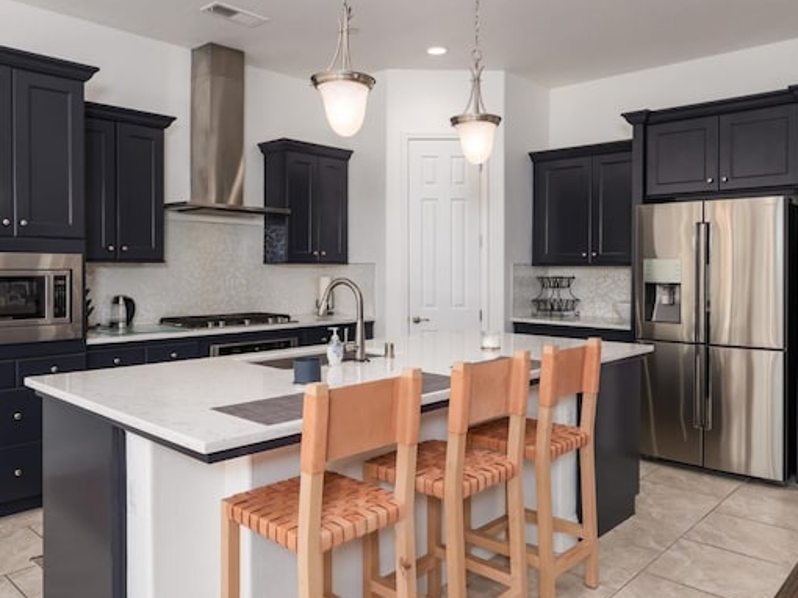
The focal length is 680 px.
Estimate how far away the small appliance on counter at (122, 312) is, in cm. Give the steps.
Edge pixels: (120, 294), (120, 330)
Actual size ≈ 24.4 cm
Size in the image = 330 - 294 = 36 px
Distance = focal length * actual size / size in the image = 680 * 24.4 / 36 = 460.9 cm
